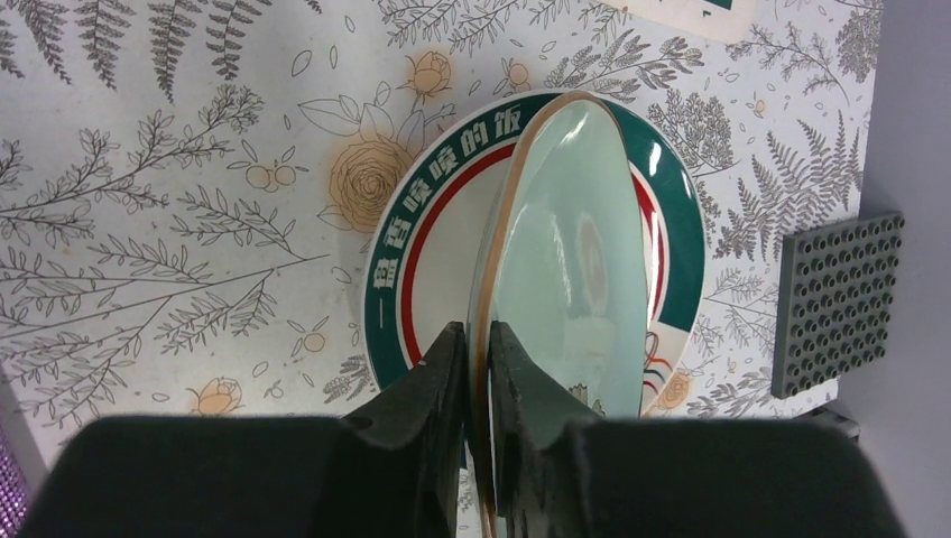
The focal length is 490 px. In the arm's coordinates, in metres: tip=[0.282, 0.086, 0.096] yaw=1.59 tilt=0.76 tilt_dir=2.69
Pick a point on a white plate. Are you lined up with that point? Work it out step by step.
White plate: at (449, 235)
Going straight down, the gripper lands at: (414, 285)
Offset right in the picture ≈ 0.017 m
Offset up in the picture ≈ 0.021 m
Picture right, in the arm's axes = (cos(yaw), sin(yaw)) = (cos(1.59), sin(1.59)) = (-0.019, 1.000)
Picture up, in the arm's axes = (-sin(yaw), cos(yaw)) = (-1.000, -0.019)
Move = offset right * picture right + offset up * picture up = 0.017 * (-0.019, 1.000) + 0.021 * (-1.000, -0.019) = (-0.021, 0.017) m
Goal = tip + move = (0.282, 0.086) + (-0.021, 0.017) = (0.261, 0.103) m
Length of the move = sqrt((-0.021)^2 + 0.017^2) = 0.027 m
Lined up (within 0.02 m)? 0.027 >= 0.02, so no
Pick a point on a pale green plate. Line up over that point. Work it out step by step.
Pale green plate: at (572, 258)
Going straight down, the gripper lands at: (414, 285)
Offset right in the picture ≈ 0.052 m
Offset up in the picture ≈ 0.015 m
Picture right, in the arm's axes = (cos(yaw), sin(yaw)) = (cos(1.59), sin(1.59)) = (-0.019, 1.000)
Picture up, in the arm's axes = (-sin(yaw), cos(yaw)) = (-1.000, -0.019)
Move = offset right * picture right + offset up * picture up = 0.052 * (-0.019, 1.000) + 0.015 * (-1.000, -0.019) = (-0.016, 0.052) m
Goal = tip + move = (0.282, 0.086) + (-0.016, 0.052) = (0.266, 0.138) m
Length of the move = sqrt((-0.016)^2 + 0.052^2) = 0.054 m
Already lined up (within 0.02 m)? 0.054 >= 0.02, so no
